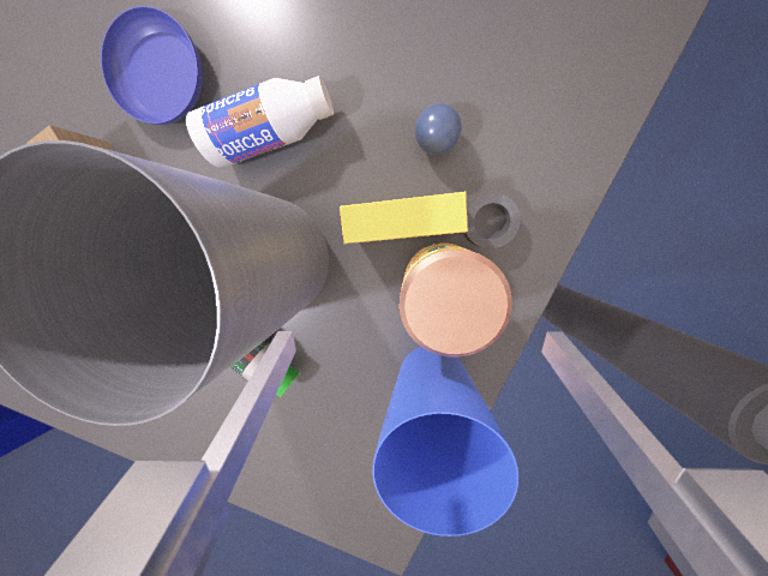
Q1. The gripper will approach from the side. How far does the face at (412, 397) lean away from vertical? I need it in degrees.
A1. 4°.

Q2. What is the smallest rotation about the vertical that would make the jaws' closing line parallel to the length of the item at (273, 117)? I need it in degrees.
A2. 16°.

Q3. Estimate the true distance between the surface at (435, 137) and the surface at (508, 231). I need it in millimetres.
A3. 104 mm.

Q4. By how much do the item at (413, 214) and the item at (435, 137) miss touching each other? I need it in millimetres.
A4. 38 mm.

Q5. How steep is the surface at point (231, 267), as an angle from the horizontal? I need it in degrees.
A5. 90°.

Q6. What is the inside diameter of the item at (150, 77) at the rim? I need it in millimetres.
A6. 94 mm.

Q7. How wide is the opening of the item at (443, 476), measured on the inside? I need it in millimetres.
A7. 90 mm.

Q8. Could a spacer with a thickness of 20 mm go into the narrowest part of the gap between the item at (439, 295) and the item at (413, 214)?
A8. Nope.

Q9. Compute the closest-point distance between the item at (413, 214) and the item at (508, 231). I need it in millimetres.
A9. 4 mm.

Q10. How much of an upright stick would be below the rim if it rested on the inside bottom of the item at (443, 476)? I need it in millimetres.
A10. 132 mm.

